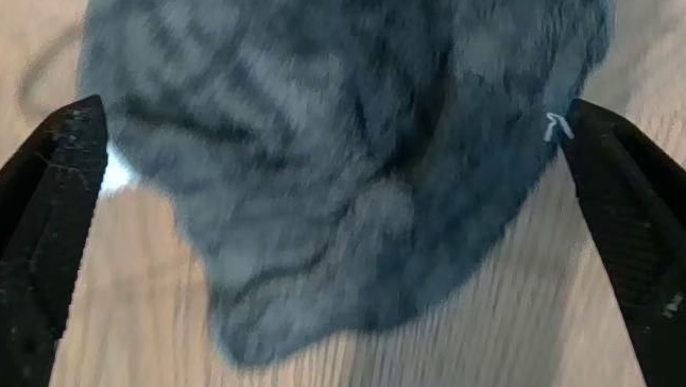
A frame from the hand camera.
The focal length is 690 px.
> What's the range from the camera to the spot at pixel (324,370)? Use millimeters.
That's 373 mm.
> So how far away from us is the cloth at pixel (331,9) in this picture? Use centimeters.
It's 27 cm away.
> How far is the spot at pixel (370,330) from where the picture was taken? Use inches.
I'd estimate 14 in.
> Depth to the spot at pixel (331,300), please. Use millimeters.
Maybe 338 mm.
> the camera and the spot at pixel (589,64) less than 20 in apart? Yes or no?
Yes
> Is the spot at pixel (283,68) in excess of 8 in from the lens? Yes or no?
Yes
